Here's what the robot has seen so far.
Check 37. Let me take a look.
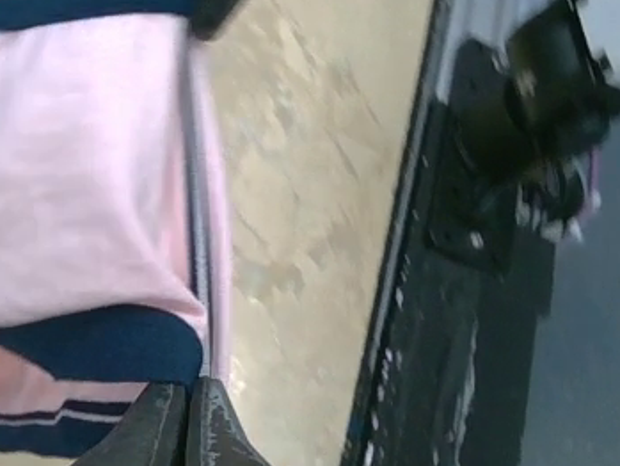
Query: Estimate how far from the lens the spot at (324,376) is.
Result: Around 492 millimeters
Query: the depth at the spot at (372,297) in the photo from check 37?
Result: Around 532 millimeters
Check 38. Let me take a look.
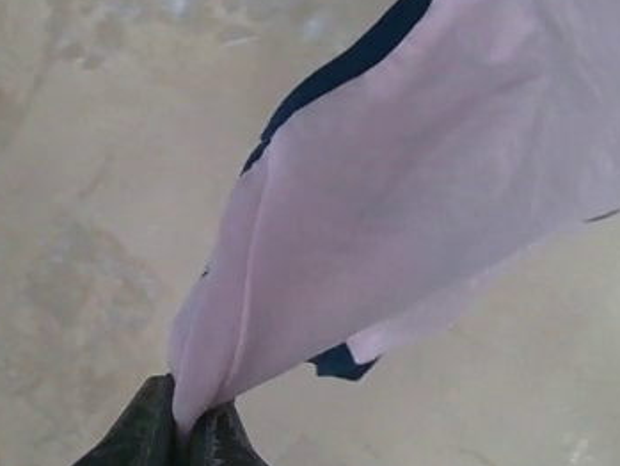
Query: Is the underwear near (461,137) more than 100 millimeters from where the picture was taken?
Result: Yes
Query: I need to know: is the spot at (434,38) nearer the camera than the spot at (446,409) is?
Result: Yes
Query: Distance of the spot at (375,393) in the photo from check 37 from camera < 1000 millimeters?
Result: Yes
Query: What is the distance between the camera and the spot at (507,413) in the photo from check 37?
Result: Around 539 millimeters
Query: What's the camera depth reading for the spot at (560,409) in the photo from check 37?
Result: Around 561 millimeters
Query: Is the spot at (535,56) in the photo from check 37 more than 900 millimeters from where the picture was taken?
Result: No
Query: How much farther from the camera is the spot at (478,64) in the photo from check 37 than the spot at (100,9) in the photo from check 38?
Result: 248 millimeters
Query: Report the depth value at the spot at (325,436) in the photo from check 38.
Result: Around 445 millimeters
